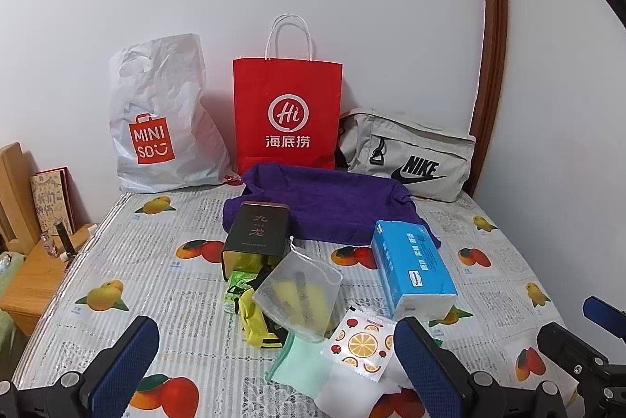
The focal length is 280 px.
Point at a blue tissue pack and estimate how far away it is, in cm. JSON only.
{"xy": [417, 283], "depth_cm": 31.6}
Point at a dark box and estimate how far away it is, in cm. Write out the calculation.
Pixel: (257, 241)
Opposite edges: (226, 240), (288, 242)
Apparent size = sqrt((288 - 226)^2 + (242 - 240)^2) = 62 px
Physical size ≈ 8.2 cm
Distance from the camera = focal length * physical size / apparent size = 280 * 8.2 / 62 = 37.0 cm
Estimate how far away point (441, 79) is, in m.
0.606
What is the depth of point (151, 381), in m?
0.259
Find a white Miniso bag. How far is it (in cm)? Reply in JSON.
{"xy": [168, 144], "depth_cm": 48.6}
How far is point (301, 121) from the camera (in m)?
0.563
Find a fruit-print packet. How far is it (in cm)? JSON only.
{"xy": [361, 343], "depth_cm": 25.3}
